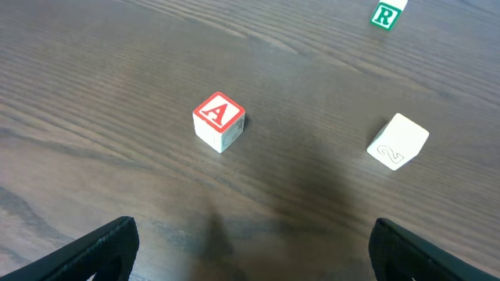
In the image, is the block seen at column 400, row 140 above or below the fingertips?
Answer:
Above
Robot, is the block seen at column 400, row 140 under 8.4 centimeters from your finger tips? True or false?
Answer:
False
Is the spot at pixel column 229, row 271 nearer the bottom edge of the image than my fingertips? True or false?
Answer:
True
